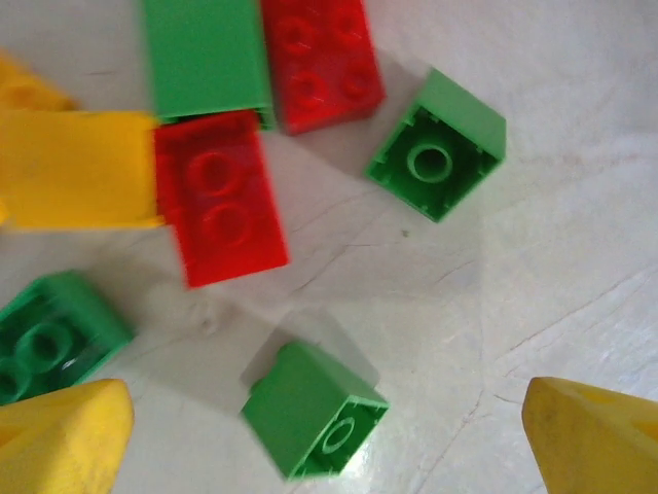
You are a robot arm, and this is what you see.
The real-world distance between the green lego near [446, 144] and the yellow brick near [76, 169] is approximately 0.106m.
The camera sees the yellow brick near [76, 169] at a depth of 0.108m.
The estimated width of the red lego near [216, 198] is 0.032m.
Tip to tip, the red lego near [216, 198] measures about 0.047m.
